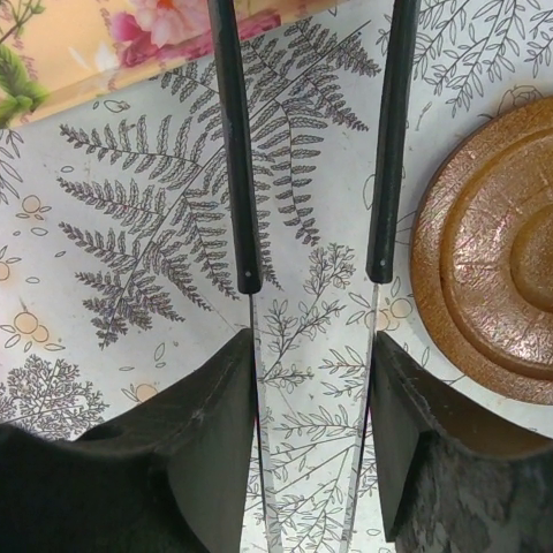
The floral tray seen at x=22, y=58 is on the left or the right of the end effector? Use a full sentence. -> In this image, the floral tray seen at x=22, y=58 sits on the gripper's left.
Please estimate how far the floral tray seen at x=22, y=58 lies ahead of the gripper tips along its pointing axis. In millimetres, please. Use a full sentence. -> Only counting the approach direction, the floral tray seen at x=22, y=58 is forward of the fingertip plane by 95 mm.
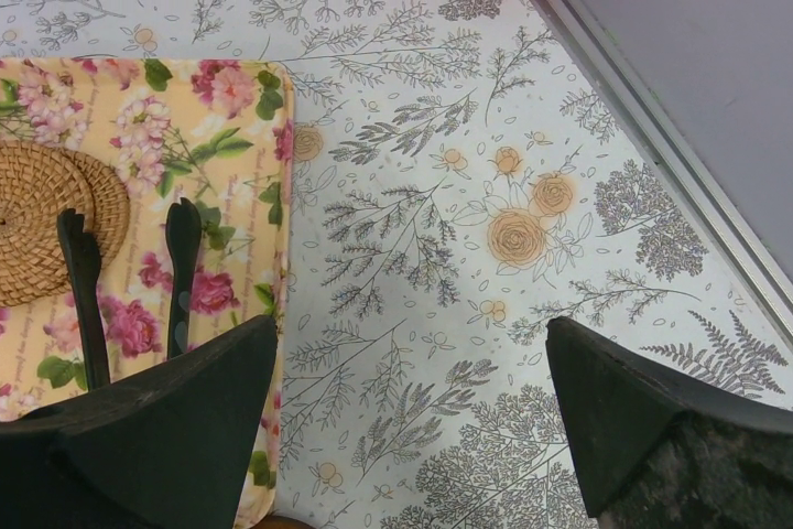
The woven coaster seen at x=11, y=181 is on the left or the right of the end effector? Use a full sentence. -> In this image, the woven coaster seen at x=11, y=181 sits on the gripper's left.
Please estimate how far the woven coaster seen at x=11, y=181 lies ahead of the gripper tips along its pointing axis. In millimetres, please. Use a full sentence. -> Only counting the approach direction, the woven coaster seen at x=11, y=181 is forward of the fingertip plane by 150 mm.
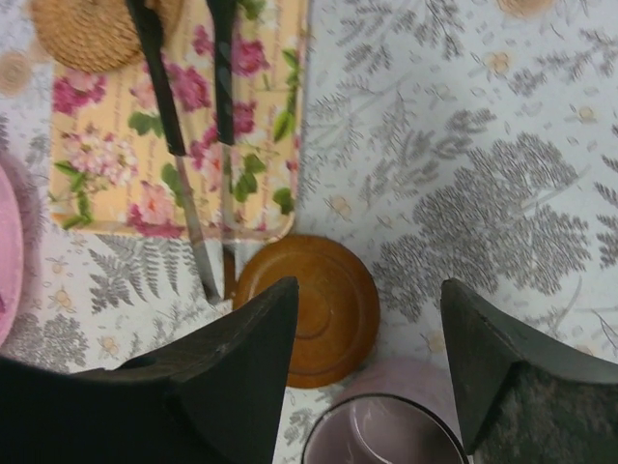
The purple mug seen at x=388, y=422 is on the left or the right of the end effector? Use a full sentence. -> In this image, the purple mug seen at x=388, y=422 sits on the gripper's right.
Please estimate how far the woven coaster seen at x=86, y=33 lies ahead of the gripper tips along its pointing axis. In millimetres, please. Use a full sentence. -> Only counting the approach direction, the woven coaster seen at x=86, y=33 is forward of the fingertip plane by 247 mm.
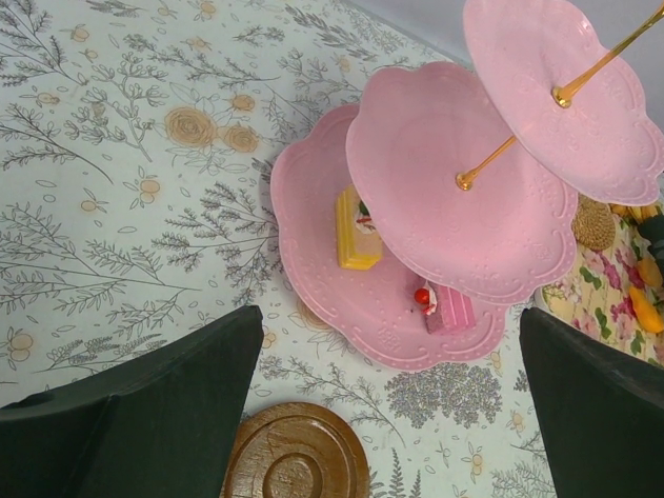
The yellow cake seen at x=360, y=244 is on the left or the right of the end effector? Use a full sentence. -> In this image, the yellow cake seen at x=360, y=244 sits on the gripper's left.
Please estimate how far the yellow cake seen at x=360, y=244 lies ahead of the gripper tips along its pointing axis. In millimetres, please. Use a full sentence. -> Only counting the approach direction, the yellow cake seen at x=360, y=244 is forward of the fingertip plane by 161 mm.
